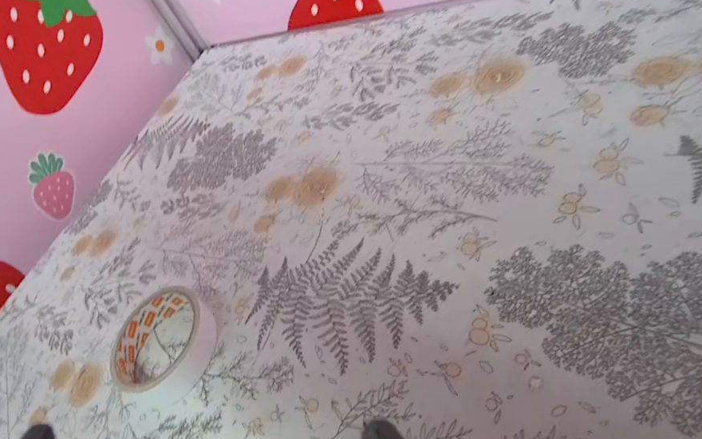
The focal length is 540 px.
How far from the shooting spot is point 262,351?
1.324 ft

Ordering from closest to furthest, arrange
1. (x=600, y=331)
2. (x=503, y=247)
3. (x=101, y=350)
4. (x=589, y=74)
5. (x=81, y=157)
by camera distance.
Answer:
(x=600, y=331) < (x=503, y=247) < (x=589, y=74) < (x=101, y=350) < (x=81, y=157)

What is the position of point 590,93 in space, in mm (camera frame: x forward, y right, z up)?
(431, 162, 87)

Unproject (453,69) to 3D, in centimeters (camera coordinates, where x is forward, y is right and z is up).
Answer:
(51.5, 8.7, 13.0)

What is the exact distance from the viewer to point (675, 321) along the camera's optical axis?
0.319 metres

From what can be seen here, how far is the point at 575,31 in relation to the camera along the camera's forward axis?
0.477 meters

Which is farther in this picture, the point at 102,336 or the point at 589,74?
the point at 102,336

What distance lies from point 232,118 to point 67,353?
31.1 centimetres

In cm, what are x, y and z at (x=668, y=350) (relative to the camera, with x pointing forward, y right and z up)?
(31.3, 14.3, -5.5)

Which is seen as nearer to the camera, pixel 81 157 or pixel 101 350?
pixel 101 350

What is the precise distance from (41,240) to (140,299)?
1.005 ft

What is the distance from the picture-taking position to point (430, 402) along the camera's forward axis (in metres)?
0.338

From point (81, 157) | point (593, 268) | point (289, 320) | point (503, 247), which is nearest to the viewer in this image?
point (593, 268)

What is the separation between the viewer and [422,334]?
365 mm

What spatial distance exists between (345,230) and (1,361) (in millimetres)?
407

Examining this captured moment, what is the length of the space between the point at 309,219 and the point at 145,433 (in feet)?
0.675

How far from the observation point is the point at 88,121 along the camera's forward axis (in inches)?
28.68

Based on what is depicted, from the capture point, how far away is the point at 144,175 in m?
0.653

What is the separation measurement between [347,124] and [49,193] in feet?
1.500

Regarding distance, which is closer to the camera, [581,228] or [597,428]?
[597,428]

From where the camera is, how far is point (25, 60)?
0.641m

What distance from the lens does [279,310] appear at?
422mm

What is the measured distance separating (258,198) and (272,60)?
24.5 cm
